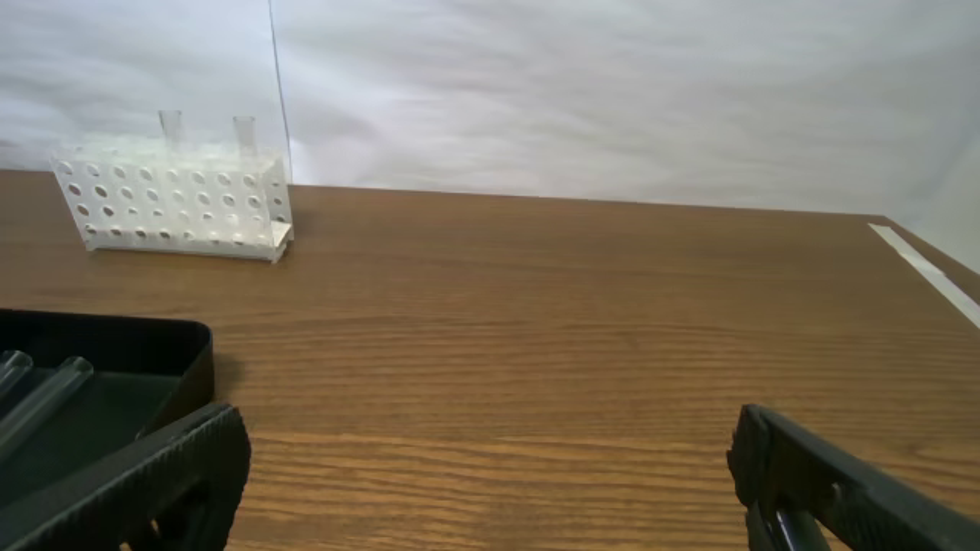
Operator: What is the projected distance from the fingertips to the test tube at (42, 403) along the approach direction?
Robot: Approx. 124 mm
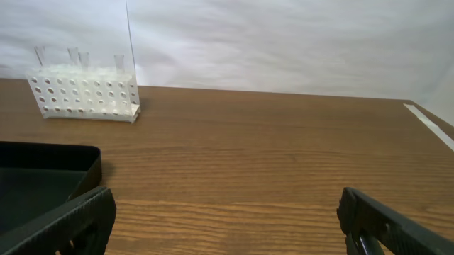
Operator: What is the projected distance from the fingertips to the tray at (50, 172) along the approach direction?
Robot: Approx. 156 mm
